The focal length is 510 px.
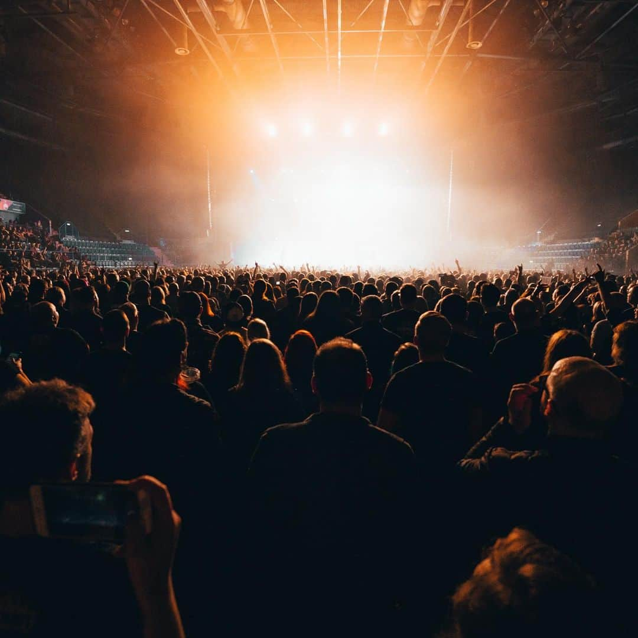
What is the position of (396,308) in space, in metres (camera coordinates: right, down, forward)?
(1.12, -0.16, 7.37)

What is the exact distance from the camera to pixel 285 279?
44.5ft

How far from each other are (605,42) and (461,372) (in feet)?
101

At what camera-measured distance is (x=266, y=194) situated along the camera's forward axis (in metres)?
51.2

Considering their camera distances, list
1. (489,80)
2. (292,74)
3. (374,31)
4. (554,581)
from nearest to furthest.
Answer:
(554,581) → (374,31) → (292,74) → (489,80)

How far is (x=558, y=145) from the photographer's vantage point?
36375mm

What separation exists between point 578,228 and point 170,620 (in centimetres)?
4041

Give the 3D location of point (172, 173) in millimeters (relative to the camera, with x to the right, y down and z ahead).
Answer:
(-12417, -12317, 43375)

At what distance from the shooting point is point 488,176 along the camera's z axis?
40.1 m

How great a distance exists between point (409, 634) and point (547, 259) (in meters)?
31.8

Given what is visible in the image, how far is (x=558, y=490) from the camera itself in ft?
5.46

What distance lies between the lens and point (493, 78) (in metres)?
32.6

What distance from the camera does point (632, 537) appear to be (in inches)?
62.6

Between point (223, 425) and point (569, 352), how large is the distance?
227 centimetres

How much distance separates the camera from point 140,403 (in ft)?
8.28

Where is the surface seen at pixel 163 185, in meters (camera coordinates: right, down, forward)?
(-13.25, -11.43, 43.81)

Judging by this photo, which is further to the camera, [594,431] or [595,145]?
[595,145]

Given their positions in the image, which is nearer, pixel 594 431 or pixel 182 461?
pixel 594 431

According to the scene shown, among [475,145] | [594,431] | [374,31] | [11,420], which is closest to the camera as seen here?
[11,420]

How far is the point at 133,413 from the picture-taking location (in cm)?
252

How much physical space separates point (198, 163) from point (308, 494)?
4523 centimetres

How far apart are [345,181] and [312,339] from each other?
4553cm

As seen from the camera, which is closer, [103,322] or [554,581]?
[554,581]
